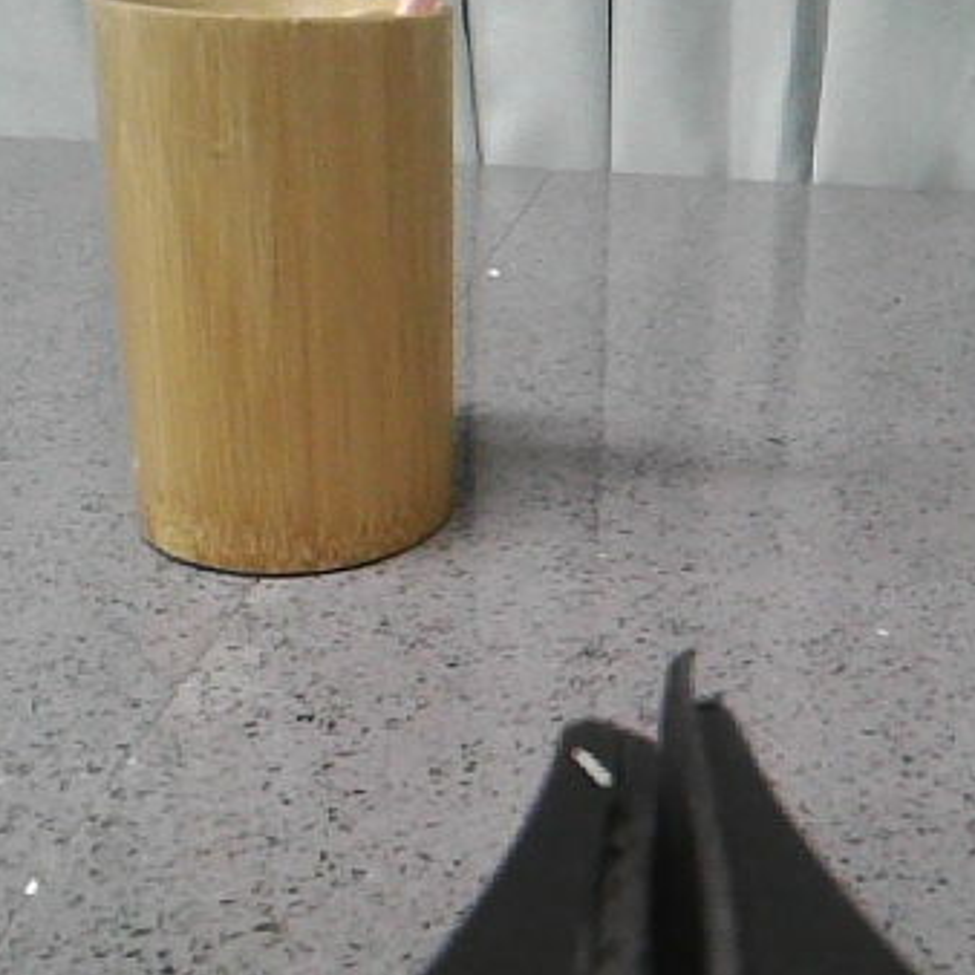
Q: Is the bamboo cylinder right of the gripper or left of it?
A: left
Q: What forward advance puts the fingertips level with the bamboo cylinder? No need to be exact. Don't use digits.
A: two hundred eight millimetres
